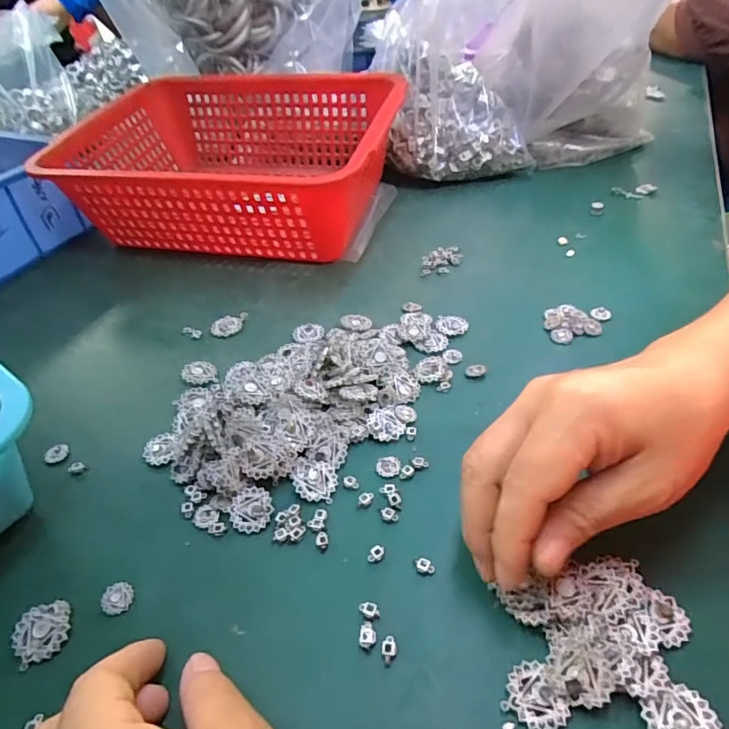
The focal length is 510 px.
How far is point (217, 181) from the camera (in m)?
0.450
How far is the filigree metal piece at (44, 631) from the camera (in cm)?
22.9
